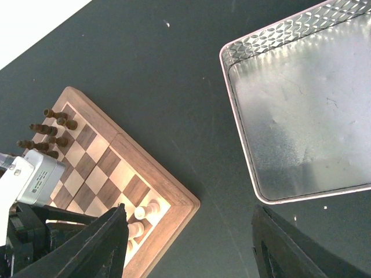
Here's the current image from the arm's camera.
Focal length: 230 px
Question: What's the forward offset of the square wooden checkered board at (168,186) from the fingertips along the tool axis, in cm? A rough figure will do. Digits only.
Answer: 15

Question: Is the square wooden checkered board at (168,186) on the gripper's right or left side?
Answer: left

